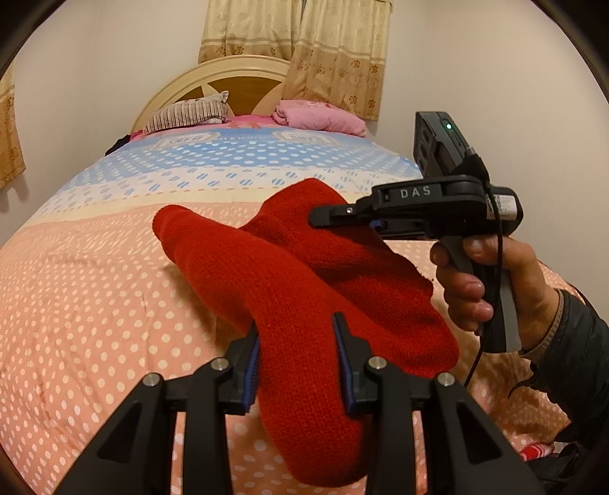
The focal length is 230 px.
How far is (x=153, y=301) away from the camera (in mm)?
227

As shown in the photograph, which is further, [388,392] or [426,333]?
[426,333]

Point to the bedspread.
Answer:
(88, 305)

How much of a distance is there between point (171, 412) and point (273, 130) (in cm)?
127.7

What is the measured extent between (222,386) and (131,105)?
2.18 m

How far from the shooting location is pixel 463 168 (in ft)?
0.42

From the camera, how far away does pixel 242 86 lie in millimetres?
1353

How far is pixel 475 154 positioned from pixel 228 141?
0.91m

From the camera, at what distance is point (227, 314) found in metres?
0.13

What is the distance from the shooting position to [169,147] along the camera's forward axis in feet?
2.61

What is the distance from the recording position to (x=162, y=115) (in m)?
1.13

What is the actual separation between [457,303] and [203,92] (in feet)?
6.33

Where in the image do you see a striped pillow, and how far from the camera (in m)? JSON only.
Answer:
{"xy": [187, 114], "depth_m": 1.200}

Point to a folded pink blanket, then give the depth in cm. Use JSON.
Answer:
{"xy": [320, 118], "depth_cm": 121.2}

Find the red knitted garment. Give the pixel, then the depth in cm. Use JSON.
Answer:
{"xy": [289, 289], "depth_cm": 11.5}

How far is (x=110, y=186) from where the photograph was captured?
46.7 centimetres

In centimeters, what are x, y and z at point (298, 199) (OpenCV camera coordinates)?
(0.1, -6.0, 22.5)

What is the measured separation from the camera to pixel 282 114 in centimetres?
127.8

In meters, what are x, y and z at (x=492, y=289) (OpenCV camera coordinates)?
(0.154, 0.023, 0.135)

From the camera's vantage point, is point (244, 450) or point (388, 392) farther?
point (244, 450)

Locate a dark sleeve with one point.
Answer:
(575, 350)

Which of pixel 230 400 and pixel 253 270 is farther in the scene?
pixel 253 270

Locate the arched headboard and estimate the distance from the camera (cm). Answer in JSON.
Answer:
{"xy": [213, 72], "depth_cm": 123.1}
